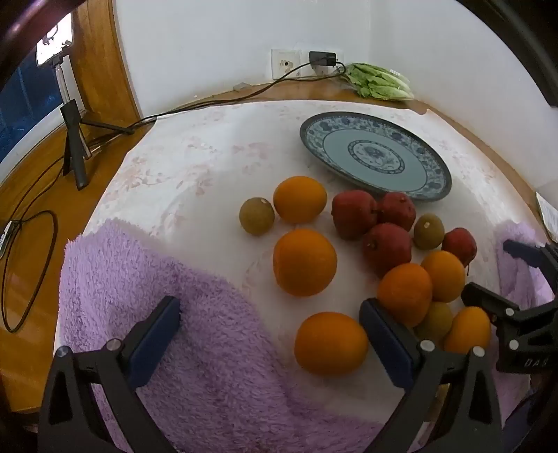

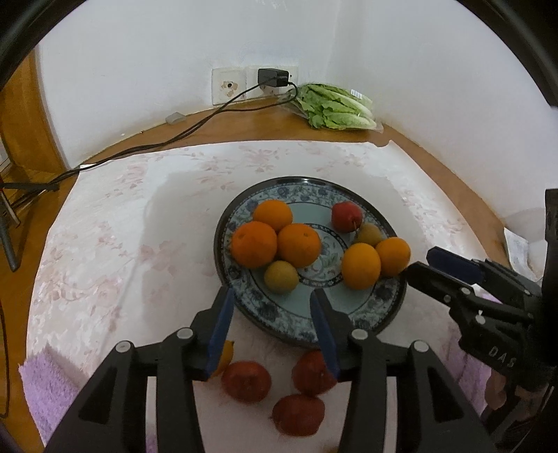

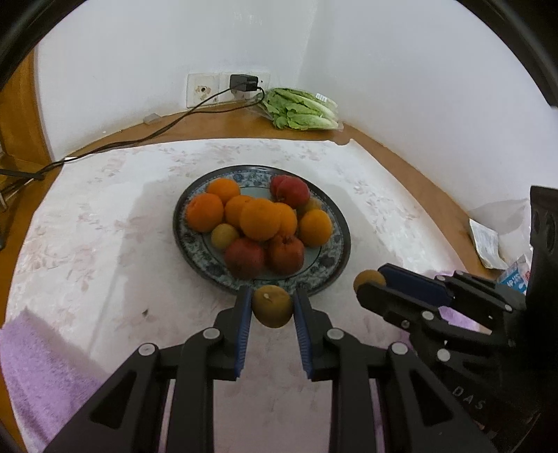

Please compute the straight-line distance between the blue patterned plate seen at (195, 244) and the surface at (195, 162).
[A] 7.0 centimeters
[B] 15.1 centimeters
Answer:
[B]
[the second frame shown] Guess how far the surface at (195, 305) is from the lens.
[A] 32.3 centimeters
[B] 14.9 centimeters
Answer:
[B]
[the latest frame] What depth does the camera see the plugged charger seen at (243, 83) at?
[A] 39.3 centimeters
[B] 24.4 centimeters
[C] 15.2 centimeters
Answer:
[A]
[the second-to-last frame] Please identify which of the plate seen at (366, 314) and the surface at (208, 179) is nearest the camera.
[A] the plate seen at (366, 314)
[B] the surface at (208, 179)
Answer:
[A]
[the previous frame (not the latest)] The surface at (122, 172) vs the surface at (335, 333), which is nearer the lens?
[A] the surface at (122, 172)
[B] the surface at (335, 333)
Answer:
[B]
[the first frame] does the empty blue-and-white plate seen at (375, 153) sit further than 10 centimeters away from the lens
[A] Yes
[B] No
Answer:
[A]
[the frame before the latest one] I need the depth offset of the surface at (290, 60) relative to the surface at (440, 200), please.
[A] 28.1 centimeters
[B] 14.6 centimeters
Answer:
[B]
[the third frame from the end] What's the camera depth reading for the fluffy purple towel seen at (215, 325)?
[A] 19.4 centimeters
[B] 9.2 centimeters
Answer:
[B]
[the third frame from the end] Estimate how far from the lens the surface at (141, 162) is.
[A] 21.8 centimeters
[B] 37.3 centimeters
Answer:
[A]
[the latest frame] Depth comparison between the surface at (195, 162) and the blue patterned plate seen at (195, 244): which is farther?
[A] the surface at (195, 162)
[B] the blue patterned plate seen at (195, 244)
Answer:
[A]
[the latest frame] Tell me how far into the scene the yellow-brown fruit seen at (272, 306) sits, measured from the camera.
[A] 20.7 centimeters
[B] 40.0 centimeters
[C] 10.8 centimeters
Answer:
[C]
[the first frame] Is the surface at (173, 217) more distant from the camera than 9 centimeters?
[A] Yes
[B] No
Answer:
[A]
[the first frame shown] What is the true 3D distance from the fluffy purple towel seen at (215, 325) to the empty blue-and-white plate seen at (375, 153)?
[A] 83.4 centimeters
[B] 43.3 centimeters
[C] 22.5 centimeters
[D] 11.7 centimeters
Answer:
[C]
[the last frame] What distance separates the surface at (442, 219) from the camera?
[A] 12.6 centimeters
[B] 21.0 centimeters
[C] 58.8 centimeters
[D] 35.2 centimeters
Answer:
[D]
